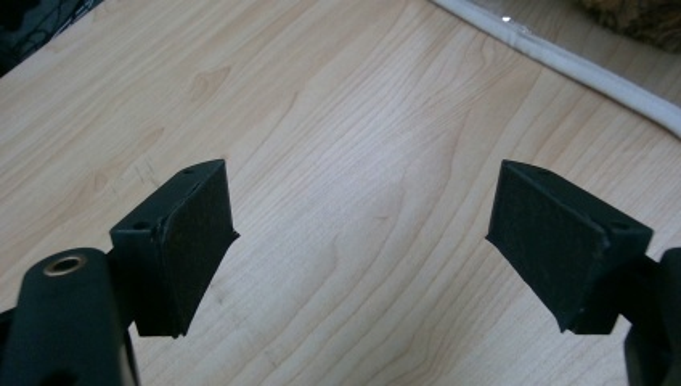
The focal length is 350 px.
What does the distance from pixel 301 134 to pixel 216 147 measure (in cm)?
6.0

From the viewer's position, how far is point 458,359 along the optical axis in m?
0.157

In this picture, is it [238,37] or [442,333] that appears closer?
[442,333]

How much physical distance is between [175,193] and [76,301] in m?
0.029

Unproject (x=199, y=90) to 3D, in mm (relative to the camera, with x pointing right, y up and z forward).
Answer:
(-103, 76, 258)

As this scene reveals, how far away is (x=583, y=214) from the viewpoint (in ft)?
0.235

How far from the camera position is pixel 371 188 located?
19.8 centimetres

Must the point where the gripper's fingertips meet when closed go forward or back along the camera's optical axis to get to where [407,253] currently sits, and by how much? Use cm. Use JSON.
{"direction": "forward", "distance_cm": 6.8}

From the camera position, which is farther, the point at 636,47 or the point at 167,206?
the point at 636,47

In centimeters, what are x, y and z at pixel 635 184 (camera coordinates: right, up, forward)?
(14.6, 0.4, 17.0)

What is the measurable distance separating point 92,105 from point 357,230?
0.242 m

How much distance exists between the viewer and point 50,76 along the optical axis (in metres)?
0.302

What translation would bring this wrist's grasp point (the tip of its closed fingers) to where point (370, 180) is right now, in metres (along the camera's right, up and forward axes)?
(0.007, 0.013, 0.088)

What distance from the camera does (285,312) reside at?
0.182 m

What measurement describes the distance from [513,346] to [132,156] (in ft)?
0.856

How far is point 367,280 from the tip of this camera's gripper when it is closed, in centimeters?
7.8

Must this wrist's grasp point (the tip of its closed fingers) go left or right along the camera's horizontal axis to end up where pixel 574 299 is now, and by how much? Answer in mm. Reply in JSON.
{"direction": "right", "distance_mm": 39}

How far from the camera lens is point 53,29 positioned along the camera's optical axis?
1469 millimetres

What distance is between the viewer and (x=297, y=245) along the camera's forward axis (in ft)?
0.640

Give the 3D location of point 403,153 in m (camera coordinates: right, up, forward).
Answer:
(0.038, 0.023, 0.203)

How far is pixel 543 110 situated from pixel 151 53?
0.293 metres

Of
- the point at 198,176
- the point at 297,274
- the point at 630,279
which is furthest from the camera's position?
the point at 297,274

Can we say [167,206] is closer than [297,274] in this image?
Yes

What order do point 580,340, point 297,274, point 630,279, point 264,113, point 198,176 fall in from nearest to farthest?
point 630,279, point 198,176, point 580,340, point 297,274, point 264,113

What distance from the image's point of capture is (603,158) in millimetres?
178

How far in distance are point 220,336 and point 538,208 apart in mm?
167

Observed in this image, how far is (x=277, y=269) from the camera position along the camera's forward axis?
19.2 cm
